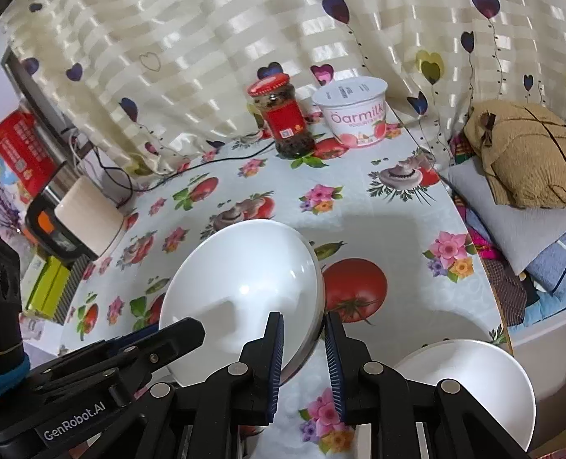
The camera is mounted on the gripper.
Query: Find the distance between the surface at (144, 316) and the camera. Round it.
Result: 31 cm
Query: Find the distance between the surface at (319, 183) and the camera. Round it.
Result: 34 cm
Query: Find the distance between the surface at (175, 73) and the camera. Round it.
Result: 40 cm
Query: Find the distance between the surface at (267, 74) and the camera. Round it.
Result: 39 cm
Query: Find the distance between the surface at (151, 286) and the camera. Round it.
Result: 35 cm
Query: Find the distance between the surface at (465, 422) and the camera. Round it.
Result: 4 cm
